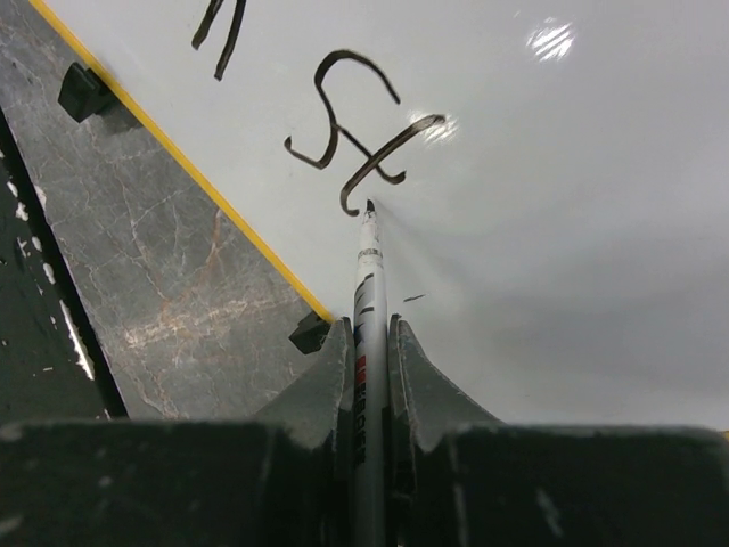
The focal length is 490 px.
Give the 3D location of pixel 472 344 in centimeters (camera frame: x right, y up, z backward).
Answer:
(4.5, -3.0, -20.2)

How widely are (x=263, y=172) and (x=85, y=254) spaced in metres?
0.121

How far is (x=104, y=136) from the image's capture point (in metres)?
0.253

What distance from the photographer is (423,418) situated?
75 millimetres

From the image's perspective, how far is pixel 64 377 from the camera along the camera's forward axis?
27.5 centimetres

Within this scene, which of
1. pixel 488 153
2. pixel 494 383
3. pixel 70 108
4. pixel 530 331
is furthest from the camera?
pixel 70 108

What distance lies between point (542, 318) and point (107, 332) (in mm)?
225

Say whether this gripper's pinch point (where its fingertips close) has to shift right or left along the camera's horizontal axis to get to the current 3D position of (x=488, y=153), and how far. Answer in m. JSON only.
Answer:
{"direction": "right", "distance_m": 0.035}

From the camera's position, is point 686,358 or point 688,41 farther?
point 686,358

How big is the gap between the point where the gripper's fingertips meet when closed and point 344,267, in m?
0.072

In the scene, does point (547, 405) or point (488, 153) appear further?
point (547, 405)

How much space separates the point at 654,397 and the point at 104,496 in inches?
7.30

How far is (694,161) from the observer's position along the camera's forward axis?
12.5 centimetres

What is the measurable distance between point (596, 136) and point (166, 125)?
0.180m

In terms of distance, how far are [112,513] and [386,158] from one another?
155 millimetres

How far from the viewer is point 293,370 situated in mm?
274

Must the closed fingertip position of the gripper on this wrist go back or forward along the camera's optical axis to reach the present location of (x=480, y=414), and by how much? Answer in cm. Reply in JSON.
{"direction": "back", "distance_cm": 7.1}

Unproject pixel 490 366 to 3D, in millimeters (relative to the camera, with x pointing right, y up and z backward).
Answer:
(53, -39, -204)

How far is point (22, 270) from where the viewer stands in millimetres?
265

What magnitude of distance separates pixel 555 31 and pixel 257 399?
23.0 centimetres

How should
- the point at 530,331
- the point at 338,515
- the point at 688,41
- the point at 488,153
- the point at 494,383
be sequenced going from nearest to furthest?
1. the point at 338,515
2. the point at 688,41
3. the point at 488,153
4. the point at 530,331
5. the point at 494,383

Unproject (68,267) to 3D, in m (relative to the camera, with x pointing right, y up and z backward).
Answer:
(-0.156, 0.003, -0.264)

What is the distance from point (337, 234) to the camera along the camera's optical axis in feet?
0.684

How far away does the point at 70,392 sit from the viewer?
0.276 meters

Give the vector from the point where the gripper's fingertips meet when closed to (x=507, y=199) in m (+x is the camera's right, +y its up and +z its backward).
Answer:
(0.043, 0.041, -0.009)

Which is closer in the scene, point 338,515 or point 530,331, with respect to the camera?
point 338,515

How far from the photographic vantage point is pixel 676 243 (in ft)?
0.454
